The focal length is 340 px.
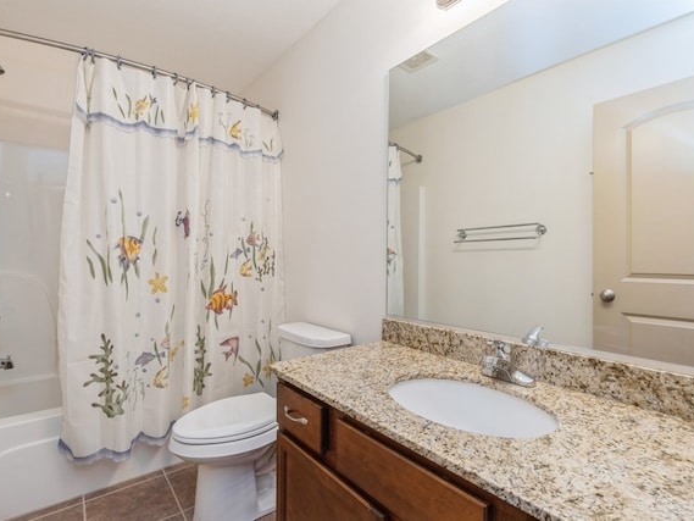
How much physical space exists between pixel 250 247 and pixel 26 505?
1.54 meters

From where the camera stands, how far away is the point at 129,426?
5.26 feet

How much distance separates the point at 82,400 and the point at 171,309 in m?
0.52

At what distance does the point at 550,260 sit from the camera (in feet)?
3.44

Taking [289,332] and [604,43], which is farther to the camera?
[289,332]

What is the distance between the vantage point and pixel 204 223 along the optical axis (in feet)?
6.06

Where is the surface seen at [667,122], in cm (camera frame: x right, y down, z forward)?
(77, -33, 83)

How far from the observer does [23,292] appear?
2.08m

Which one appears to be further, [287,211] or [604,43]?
[287,211]

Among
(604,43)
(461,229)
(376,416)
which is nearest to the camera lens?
(376,416)

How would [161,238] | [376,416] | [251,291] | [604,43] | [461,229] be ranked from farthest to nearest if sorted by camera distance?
[251,291]
[161,238]
[461,229]
[604,43]
[376,416]

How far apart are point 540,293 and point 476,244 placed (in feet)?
0.88

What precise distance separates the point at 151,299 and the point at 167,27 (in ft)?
4.93

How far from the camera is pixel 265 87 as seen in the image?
2323 millimetres

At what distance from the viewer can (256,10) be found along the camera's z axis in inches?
68.1

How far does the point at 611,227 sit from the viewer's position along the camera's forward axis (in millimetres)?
918

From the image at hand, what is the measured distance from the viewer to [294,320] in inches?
81.7

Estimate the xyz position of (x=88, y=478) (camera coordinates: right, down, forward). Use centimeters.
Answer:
(-126, 106, 161)

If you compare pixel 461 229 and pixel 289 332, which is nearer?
pixel 461 229

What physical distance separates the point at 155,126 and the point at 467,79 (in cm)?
146

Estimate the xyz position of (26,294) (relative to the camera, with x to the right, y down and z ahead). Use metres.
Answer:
(-2.02, 0.22, 2.08)

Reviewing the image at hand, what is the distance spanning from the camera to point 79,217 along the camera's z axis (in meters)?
1.48

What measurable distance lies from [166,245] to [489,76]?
160 cm
